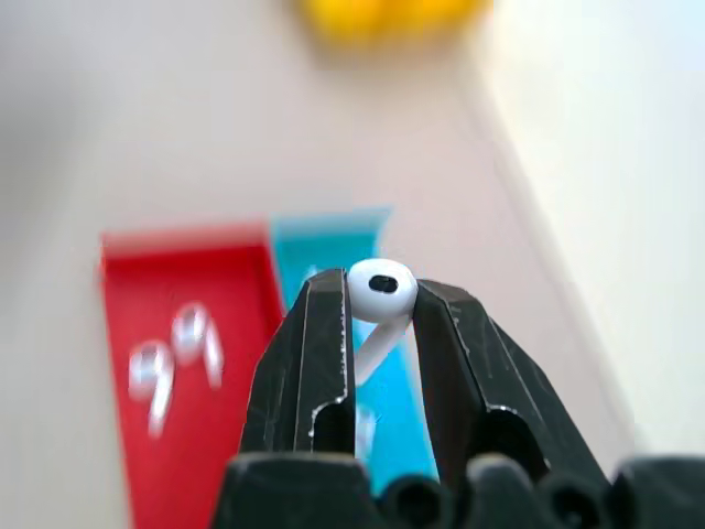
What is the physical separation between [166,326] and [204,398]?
0.132ft

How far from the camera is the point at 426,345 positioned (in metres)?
0.086

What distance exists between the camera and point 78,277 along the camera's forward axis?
8.23 inches

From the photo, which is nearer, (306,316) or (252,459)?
(252,459)

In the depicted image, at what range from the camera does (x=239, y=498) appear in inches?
1.79

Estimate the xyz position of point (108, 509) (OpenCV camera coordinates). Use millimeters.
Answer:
(-101, 105, 182)

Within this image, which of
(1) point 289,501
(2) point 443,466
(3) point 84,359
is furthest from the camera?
(3) point 84,359

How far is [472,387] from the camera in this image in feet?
0.210

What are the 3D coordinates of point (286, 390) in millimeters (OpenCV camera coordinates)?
(-8, 18, 61)

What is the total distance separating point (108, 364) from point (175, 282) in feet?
0.163

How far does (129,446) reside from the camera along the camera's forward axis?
0.193 meters

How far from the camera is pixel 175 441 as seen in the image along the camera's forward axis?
0.656ft

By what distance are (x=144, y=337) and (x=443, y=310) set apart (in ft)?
0.582

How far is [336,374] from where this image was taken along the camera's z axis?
0.206 feet

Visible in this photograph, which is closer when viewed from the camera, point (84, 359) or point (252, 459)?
point (252, 459)

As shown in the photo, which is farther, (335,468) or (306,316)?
(306,316)

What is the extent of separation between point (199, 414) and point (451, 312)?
6.70 inches

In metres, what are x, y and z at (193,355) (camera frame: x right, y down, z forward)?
(-0.076, 0.046, 0.215)

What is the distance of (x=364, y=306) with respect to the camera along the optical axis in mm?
96

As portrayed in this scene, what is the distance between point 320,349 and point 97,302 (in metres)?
0.184

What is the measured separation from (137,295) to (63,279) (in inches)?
1.32

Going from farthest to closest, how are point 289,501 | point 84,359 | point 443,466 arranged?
point 84,359 → point 443,466 → point 289,501

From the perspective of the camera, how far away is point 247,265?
242 mm
